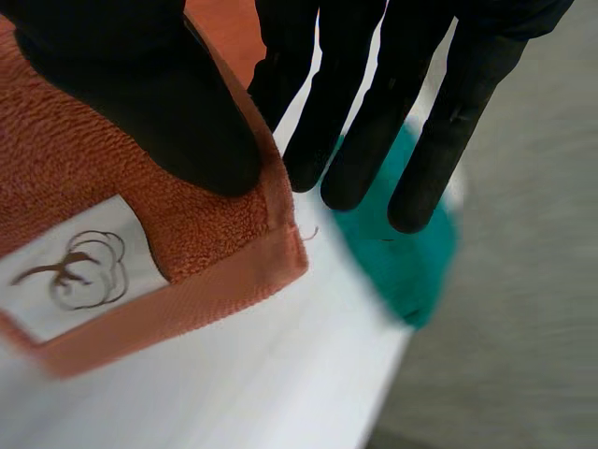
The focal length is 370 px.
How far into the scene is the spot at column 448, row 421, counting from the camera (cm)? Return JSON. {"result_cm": 104.6}
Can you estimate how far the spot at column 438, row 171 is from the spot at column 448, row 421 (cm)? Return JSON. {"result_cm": 116.5}
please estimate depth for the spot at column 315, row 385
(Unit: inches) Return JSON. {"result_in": 11.1}
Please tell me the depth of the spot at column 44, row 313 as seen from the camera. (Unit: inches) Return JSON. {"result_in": 6.5}
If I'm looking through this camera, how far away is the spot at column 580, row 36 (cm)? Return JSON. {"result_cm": 50.5}
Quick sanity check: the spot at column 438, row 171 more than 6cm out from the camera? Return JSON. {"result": true}
